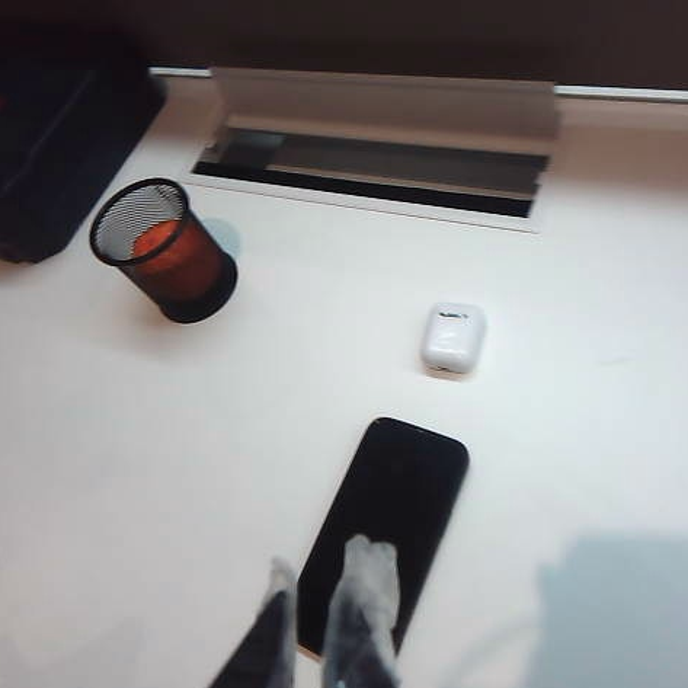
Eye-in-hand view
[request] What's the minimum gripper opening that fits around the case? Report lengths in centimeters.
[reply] 4.4 centimeters
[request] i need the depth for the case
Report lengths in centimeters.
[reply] 50.3 centimeters
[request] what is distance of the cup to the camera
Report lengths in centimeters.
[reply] 53.4 centimeters
